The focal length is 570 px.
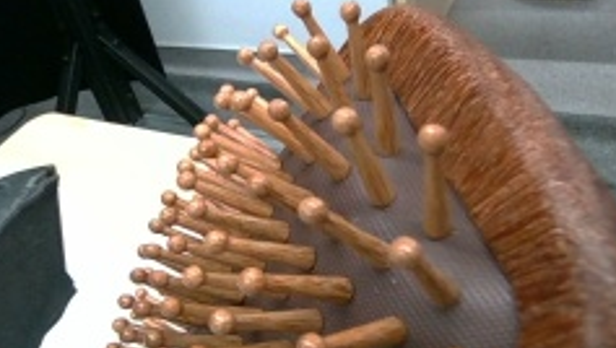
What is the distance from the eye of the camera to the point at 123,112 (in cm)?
154.9

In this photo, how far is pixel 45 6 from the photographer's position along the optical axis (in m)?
1.425

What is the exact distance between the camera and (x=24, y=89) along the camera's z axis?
147.1 centimetres

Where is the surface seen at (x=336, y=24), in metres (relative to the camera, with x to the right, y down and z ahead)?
(0.069, -0.381, 1.445)

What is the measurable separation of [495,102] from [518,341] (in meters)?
0.023

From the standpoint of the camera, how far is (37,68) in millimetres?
1479

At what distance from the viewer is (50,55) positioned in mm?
1494

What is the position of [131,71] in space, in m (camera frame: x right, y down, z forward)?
(-0.471, -0.273, 1.452)

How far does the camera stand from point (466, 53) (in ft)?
0.219

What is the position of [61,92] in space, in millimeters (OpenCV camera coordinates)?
(-640, -212, 1395)

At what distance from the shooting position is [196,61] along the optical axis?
1711 mm

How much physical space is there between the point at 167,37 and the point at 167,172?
1.389 metres

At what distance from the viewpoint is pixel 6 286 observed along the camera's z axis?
0.075 meters

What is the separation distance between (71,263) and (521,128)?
35.2cm

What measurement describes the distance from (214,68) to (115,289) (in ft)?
4.652

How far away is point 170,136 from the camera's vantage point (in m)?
0.470
